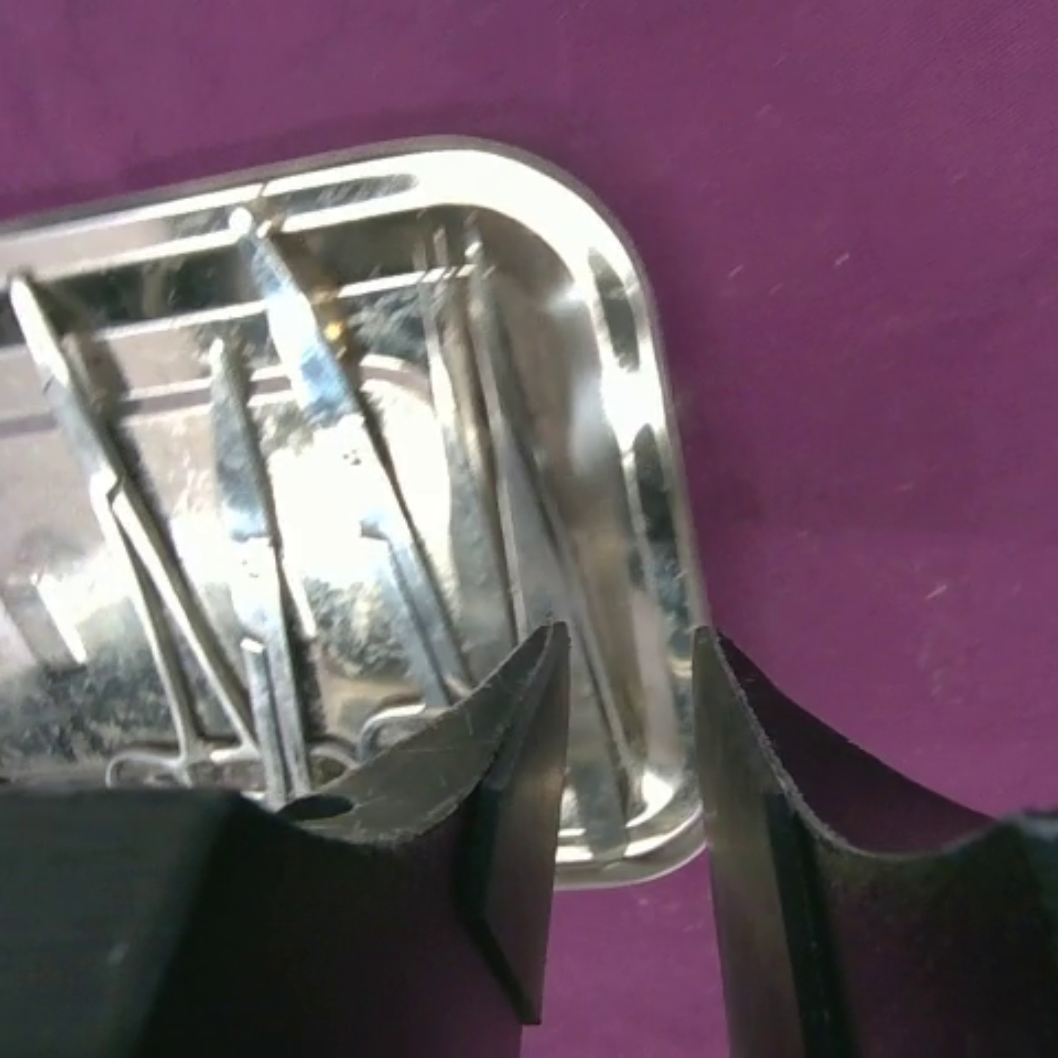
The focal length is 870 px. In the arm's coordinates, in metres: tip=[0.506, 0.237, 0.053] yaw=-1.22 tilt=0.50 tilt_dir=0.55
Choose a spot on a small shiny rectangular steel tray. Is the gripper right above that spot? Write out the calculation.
Small shiny rectangular steel tray: at (283, 439)
Where the gripper would land: (644, 578)
Error right in the image ≈ -0.072 m
Error up in the image ≈ 0.026 m
Image right, in the arm's axes = (cos(yaw), sin(yaw)) = (cos(-1.22), sin(-1.22)) = (0.344, -0.939)
Image up, in the arm's axes = (-sin(yaw), cos(yaw)) = (0.939, 0.344)
Move = error right × image right + error up × image up = -0.072 × (0.344, -0.939) + 0.026 × (0.939, 0.344) = (0.000, 0.077) m
New position = tip + move = (0.506, 0.237) + (0.000, 0.077) = (0.506, 0.314) m
Length of the move = √(0.000² + 0.077²) = 0.077 m
Lined up (within 0.02 m)? 0.077 ≥ 0.02, so no
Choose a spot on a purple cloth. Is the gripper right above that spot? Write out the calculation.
Purple cloth: at (984, 254)
Where the gripper would land: (644, 578)
Error right in the image ≈ 0.058 m
Error up in the image ≈ 0.063 m
Image right, in the arm's axes = (cos(yaw), sin(yaw)) = (cos(-1.22), sin(-1.22)) = (0.344, -0.939)
Image up, in the arm's axes = (-sin(yaw), cos(yaw)) = (0.939, 0.344)
Move = error right × image right + error up × image up = 0.058 × (0.344, -0.939) + 0.063 × (0.939, 0.344) = (0.079, -0.033) m
New position = tip + move = (0.506, 0.237) + (0.079, -0.033) = (0.585, 0.204) m
Length of the move = √(0.079² + (-0.033)²) = 0.086 m
Lined up (within 0.02 m)? 0.086 ≥ 0.02, so no
